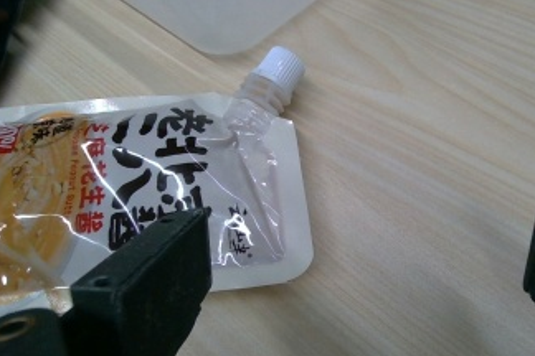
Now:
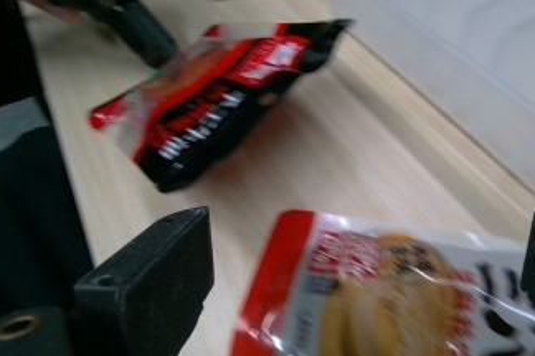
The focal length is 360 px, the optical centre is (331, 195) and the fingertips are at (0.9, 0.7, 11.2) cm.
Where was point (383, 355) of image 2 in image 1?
[3, 215]
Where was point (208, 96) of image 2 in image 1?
out of view
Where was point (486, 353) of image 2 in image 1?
[117, 187]
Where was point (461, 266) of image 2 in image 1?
[105, 121]
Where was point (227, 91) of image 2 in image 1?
out of view
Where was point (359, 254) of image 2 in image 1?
out of view
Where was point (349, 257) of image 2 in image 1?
out of view
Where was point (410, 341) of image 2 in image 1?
[35, 196]
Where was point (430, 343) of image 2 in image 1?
[58, 193]
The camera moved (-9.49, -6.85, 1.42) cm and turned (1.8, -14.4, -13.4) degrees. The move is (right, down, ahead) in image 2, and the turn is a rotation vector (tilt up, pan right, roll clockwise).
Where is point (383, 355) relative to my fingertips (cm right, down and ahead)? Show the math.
Match in image 1: (3, 215)
Lens distortion: small
With the camera's turn undone = (3, 215) rotated by (-1.8, 14.4, 13.4) degrees = (142, 167)
Parallax in x = 142 - 383 = -241 px
Pixels from centre = 142 - 331 = -189 px
Depth = (focal length * move right - pixels from centre * move ahead) / parallax = (360 * (-9.49) - (-189) * 1.42) / (-241) = (-3416.4 - (-268.38)) / (-241) = -3148.02 / (-241) = 13.1 cm
Right of the camera = (x - centre x) * depth / focal length = (383 - 331) * 13.1 / 360 = 1.9 cm
Down from the camera = (y - centre y) * depth / focal length = (355 - 195) * 13.1 / 360 = 5.8 cm
From the fingertips = (right, down, depth) - fingertips = (1.9, 5.8, 13.1) - (0.9, 0.7, 11.2) = (1.0, 5.1, 1.9) cm
Is that point where the fingertips would close? no
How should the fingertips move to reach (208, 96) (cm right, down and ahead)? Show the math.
Match in image 1: out of view, so can't triangulate
Depth ≈ 17.3 cm
Right of the camera = (x - centre x) * depth / focal length = (208 - 331) * 17.3 / 360 = -5.9 cm
Down from the camera = (y - centre y) * depth / focal length = (96 - 195) * 17.3 / 360 = -4.8 cm
From the fingertips = (right, down, depth) - fingertips = (-5.9, -4.8, 17.3) - (0.9, 0.7, 11.2) = (-6.8, -5.5, 6.1) cm
Is that point where the fingertips would close? no
